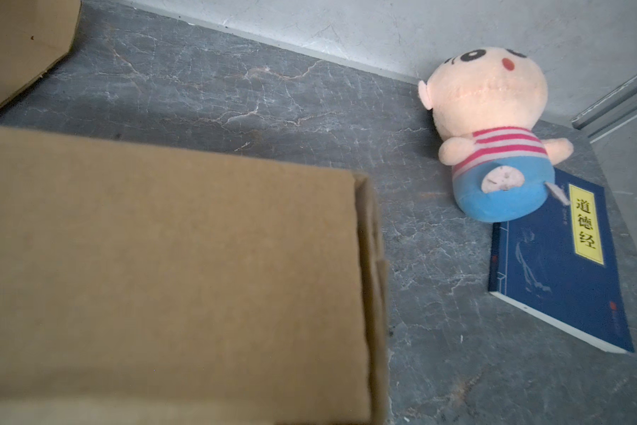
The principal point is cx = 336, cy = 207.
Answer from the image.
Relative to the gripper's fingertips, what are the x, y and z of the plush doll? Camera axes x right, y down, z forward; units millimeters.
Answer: (149, -153, 125)
